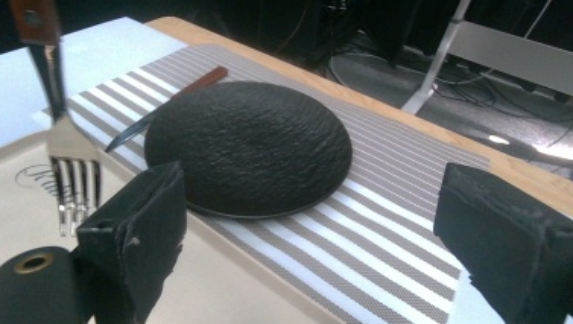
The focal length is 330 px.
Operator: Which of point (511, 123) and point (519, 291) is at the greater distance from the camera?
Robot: point (511, 123)
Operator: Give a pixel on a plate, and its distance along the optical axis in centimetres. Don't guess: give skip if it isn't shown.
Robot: (250, 145), 35 cm
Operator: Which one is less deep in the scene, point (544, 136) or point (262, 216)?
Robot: point (262, 216)
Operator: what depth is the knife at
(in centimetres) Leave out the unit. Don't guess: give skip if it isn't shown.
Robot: 36
